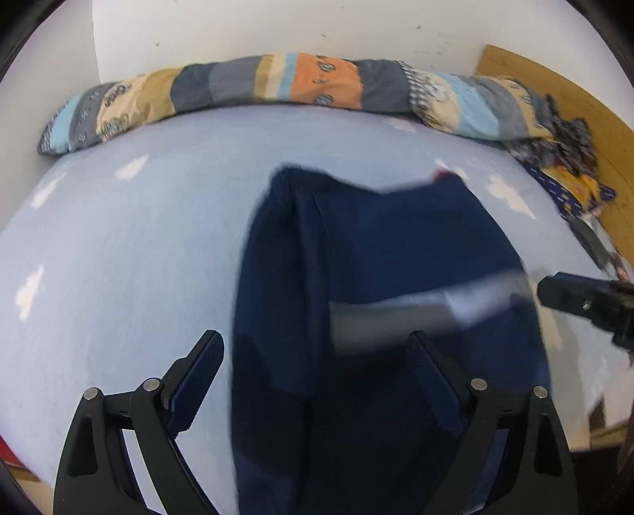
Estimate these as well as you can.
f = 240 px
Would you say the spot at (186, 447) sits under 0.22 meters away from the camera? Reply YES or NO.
YES
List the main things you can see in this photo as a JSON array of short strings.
["dark navy garment", "pale blue bedding with white star shapes", "long patchwork bolster", "wooden board", "white wall", "black gripper fingers", "second black gripper at the right edge"]
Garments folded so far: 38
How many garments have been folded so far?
38 garments
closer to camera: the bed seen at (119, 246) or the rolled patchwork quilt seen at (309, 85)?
The bed
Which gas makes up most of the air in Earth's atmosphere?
Nitrogen
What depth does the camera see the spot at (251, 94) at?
Approx. 0.461 meters
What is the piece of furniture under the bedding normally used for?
It is normally used for sleeping or resting on.
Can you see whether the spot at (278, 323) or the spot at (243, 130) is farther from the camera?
The spot at (243, 130)
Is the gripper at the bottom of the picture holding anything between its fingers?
It doesn't appear to be
